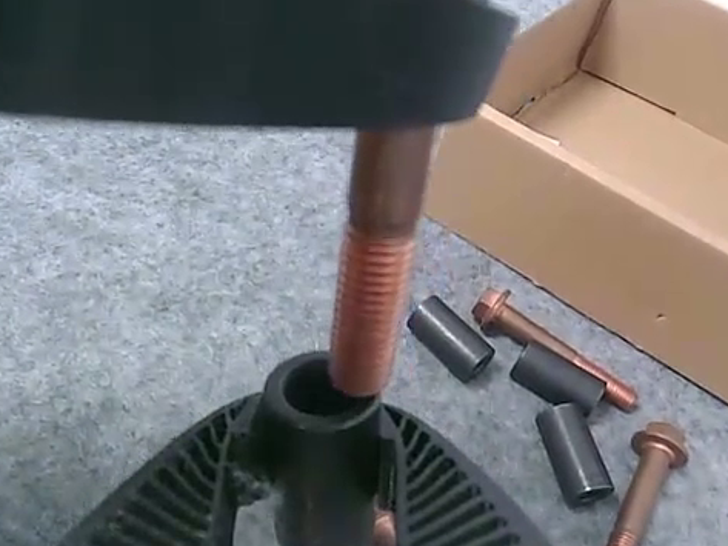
ok so the held sleeve located at column 319, row 462 and the point at column 14, row 366, which one is further away from the camera in this shot The point at column 14, row 366 is further away.
Which is closer to the camera if you compare the point at column 568, row 259 and the point at column 673, row 114? Closer: the point at column 568, row 259
Which one is closer to the lens, the point at column 288, row 416 or the point at column 407, row 392, in this image? The point at column 288, row 416 is closest.
please estimate depth for the point at column 668, row 243
Roughly is fine. 10 in from the camera.
How far from the camera would you say the point at column 222, row 452 is? Roughly is fine. The depth is 4 in.
How far is the held sleeve located at column 319, row 462 from the point at column 14, row 366? Roughly is fine. Roughly 7 in in a straight line.
